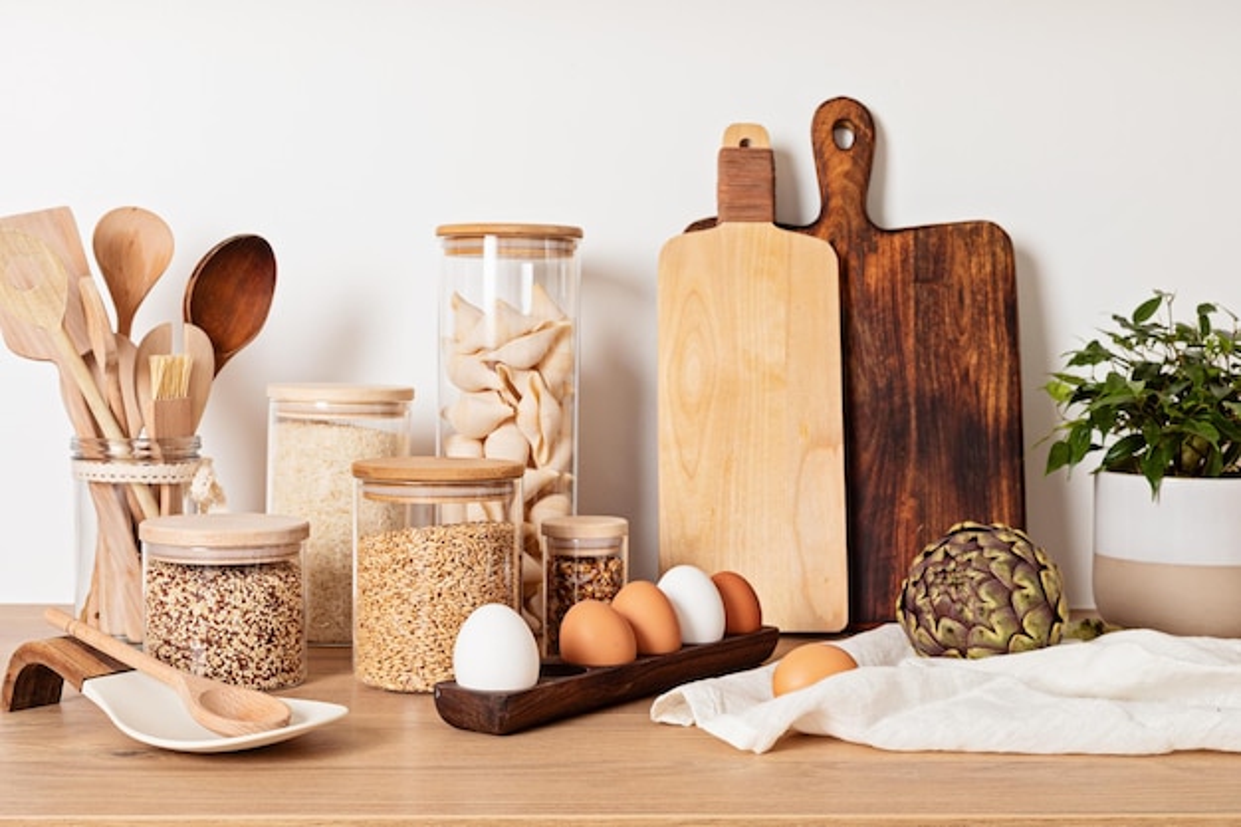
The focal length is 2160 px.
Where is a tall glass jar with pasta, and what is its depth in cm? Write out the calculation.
Position in the image: (512, 363)
Opposite edges: (500, 225), (540, 629)
Span in pixels = sqrt((540 - 500)**2 + (629 - 225)**2) = 406 px
Real span ~ 28.6 cm
Distance = focal length * real span / span in pixels = 2160 * 28.6 / 406 = 152.2 cm
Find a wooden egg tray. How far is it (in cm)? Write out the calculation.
Position in the image: (597, 683)
Opposite edges: (443, 714), (776, 643)
Span in pixels = sqrt((776 - 443)**2 + (714 - 643)**2) = 340 px
Real span ~ 20.7 cm
Distance = focal length * real span / span in pixels = 2160 * 20.7 / 340 = 131.5 cm
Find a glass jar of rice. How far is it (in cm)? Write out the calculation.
Position in the image: (328, 480)
Opposite edges: (318, 643), (336, 385)
Span in pixels = sqrt((336 - 318)**2 + (643 - 385)**2) = 259 px
Real span ~ 17.9 cm
Distance = focal length * real span / span in pixels = 2160 * 17.9 / 259 = 149.3 cm
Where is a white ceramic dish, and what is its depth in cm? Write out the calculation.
Position in the image: (177, 724)
Opposite edges: (82, 693), (341, 716)
Span in pixels = sqrt((341 - 82)**2 + (716 - 693)**2) = 260 px
Real span ~ 15.3 cm
Distance = focal length * real span / span in pixels = 2160 * 15.3 / 260 = 127.1 cm
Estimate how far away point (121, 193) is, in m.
1.635
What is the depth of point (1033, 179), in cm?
165.3
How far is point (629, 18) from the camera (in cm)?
163.8
